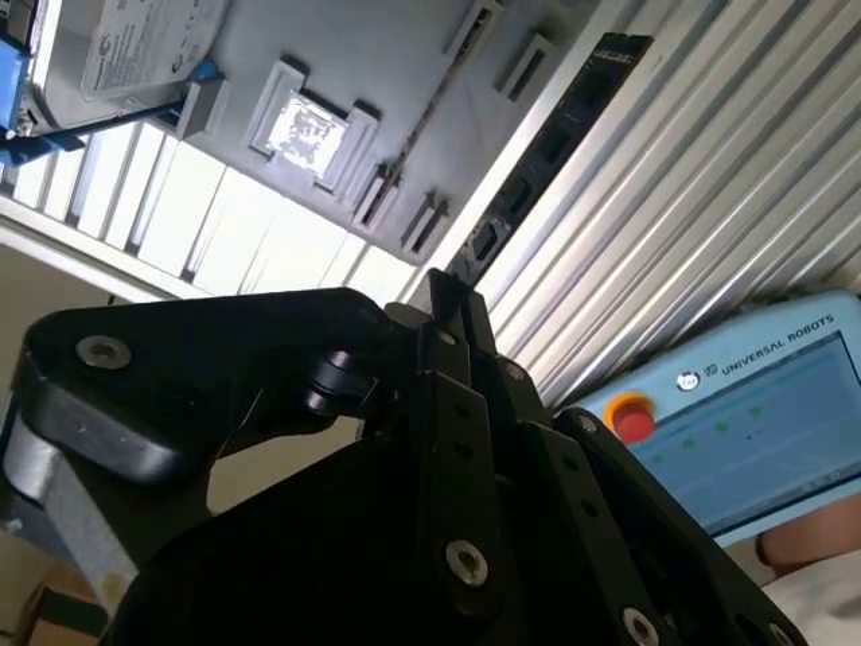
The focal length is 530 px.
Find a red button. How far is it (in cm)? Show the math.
Position in the image: (632, 417)
Edges: (620, 406), (645, 439)
Apparent size = √((645 - 620)² + (439 - 406)²) = 41 px
True size ≈ 3.0 cm
Distance = focal length · true size / apparent size = 530 · 3.0 / 41 = 38.8 cm
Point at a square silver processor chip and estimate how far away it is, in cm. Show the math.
Position in the image: (306, 135)
Edges: (277, 118), (337, 151)
Apparent size = √((337 - 277)² + (151 - 118)²) = 68 px
True size ≈ 3.8 cm
Distance = focal length · true size / apparent size = 530 · 3.8 / 68 = 29.6 cm
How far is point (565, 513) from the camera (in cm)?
7.6
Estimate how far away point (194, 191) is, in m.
0.34
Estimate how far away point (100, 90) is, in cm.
20.8
